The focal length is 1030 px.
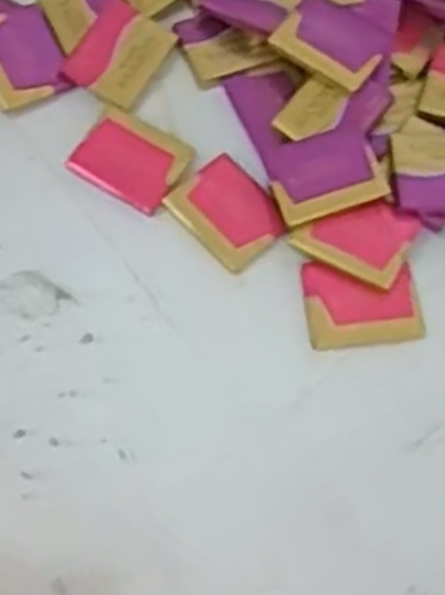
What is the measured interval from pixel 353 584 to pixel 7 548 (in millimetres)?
110

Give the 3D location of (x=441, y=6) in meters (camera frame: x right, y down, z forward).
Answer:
(0.087, -0.115, 0.399)

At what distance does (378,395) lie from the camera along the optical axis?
36.0cm

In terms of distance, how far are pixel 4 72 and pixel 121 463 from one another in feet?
0.521

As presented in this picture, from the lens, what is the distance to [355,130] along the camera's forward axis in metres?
0.381

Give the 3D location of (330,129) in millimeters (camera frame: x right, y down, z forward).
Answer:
(41, -63, 383)

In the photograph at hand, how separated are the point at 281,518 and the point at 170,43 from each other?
0.621 feet

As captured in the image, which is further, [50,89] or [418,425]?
[50,89]

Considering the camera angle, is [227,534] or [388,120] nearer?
[227,534]

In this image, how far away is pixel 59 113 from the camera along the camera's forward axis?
1.301ft

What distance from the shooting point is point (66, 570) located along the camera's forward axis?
0.332 metres

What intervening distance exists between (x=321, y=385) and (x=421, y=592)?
73mm

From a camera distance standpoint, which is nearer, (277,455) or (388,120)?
(277,455)

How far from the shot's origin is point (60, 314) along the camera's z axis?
0.366 metres

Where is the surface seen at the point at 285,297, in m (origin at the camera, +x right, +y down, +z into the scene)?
(0.023, 0.000, 0.369)

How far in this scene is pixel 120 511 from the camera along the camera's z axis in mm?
341

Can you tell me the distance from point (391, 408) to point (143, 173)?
0.408ft

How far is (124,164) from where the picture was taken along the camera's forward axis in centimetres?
38.5

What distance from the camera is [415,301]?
36.9cm

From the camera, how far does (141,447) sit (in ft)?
1.148

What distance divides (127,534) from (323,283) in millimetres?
109
